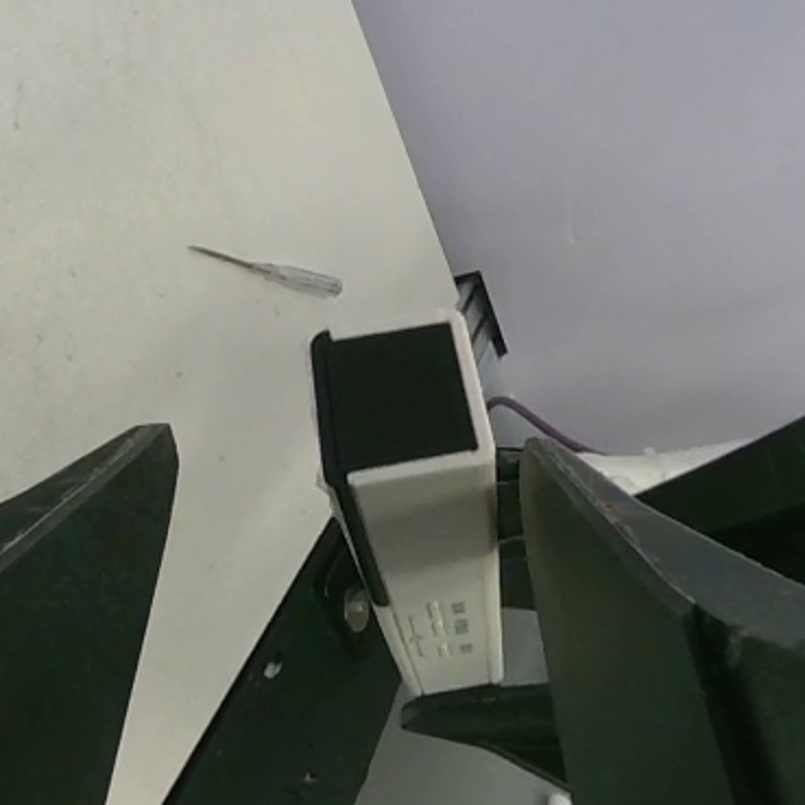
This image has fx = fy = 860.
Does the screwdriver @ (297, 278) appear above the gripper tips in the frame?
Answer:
yes
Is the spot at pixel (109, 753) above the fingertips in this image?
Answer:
no
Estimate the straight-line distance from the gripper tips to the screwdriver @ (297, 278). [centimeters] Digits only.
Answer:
41.4
